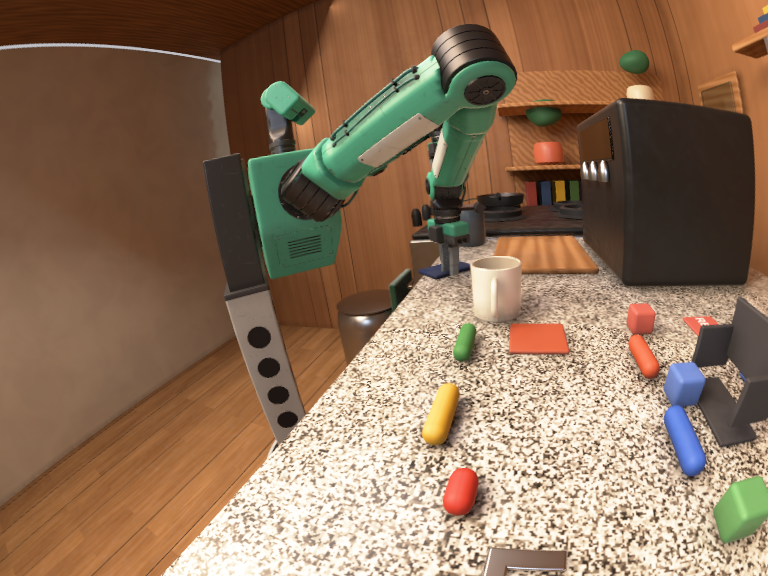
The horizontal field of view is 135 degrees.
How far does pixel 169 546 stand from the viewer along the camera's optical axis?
0.865 metres

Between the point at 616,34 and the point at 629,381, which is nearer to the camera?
the point at 629,381

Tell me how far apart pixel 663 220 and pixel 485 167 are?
1.629 m

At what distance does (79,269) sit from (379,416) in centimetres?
244.3

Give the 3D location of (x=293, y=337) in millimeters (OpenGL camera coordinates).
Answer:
(-810, -443, -2822)

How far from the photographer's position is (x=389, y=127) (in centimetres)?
43.6

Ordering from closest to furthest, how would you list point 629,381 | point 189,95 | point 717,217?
point 629,381 < point 717,217 < point 189,95

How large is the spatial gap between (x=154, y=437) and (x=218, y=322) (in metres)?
1.406

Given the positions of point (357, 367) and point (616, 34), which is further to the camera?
point (616, 34)

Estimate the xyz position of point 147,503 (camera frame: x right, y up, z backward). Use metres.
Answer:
(-1.182, -1.077, -1.072)

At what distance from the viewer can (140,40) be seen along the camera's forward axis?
1.557m

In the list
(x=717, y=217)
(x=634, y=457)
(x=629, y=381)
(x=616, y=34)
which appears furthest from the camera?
(x=616, y=34)

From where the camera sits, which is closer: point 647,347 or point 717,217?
point 647,347

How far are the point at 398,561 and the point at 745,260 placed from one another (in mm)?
883

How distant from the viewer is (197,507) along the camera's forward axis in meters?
1.101

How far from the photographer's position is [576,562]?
0.477ft

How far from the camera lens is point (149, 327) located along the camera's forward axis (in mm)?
2125

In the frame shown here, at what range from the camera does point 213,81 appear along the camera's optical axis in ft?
8.291

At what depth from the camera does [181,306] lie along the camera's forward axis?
7.987ft

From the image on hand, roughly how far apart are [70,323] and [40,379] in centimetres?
46.1

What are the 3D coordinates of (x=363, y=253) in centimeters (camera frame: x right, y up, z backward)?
(-15.9, 26.8, -252.3)

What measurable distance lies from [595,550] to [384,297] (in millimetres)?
1535

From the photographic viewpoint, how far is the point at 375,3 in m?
1.764
